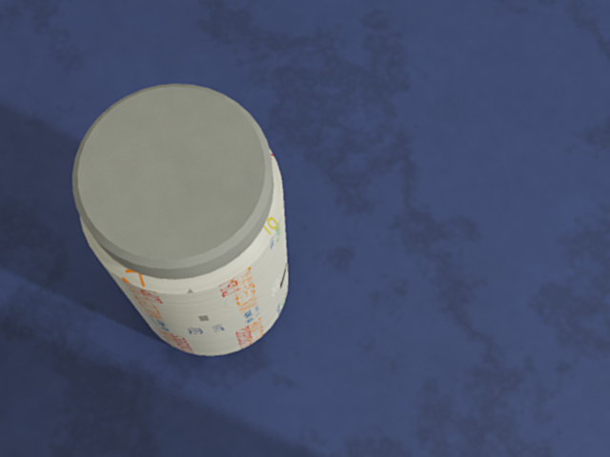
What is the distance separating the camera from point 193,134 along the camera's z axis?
252 mm

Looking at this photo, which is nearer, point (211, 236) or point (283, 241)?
point (211, 236)

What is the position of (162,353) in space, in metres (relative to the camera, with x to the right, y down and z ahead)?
(-0.058, 0.051, 0.355)

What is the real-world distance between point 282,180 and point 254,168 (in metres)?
0.132

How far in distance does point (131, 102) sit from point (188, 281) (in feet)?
0.180

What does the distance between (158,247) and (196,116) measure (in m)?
0.041

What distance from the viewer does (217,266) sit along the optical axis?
0.249m

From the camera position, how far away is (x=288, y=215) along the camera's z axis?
1.230 feet

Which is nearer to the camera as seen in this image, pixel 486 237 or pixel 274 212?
pixel 274 212

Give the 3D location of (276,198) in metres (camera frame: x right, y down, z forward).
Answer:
(-0.009, -0.009, 0.265)

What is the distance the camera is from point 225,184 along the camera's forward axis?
24.7cm

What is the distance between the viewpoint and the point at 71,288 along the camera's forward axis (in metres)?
0.364

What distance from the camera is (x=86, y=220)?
0.244 meters

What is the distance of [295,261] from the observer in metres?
0.368

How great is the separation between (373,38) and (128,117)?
18.0 centimetres

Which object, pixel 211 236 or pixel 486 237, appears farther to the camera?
pixel 486 237

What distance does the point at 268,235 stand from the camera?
0.262 m
